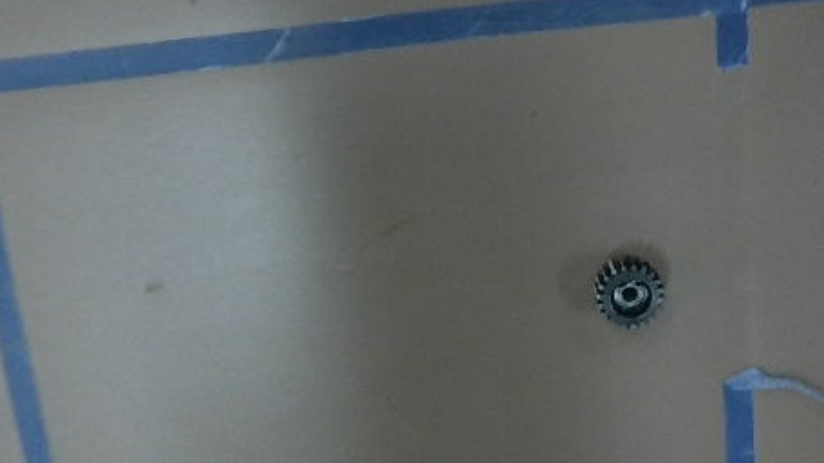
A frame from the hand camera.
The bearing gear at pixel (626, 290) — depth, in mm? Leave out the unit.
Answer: 271
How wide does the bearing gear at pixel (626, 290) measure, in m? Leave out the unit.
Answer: 0.02
